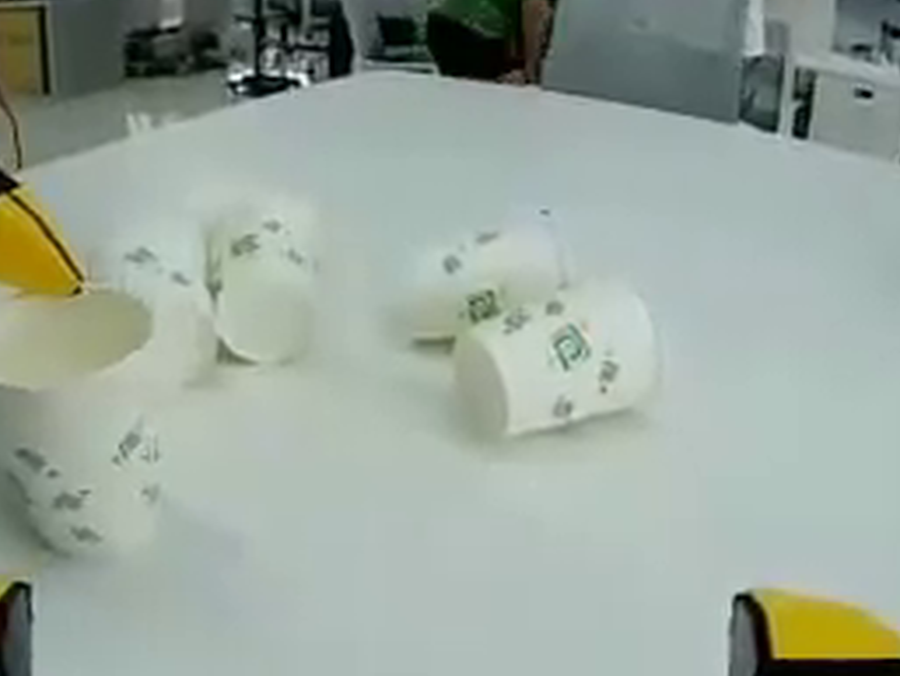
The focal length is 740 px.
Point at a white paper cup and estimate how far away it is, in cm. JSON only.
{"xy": [155, 260], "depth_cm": 37.2}
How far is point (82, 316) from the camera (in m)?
0.262
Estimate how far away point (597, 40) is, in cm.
160.1
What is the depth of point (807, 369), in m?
0.394
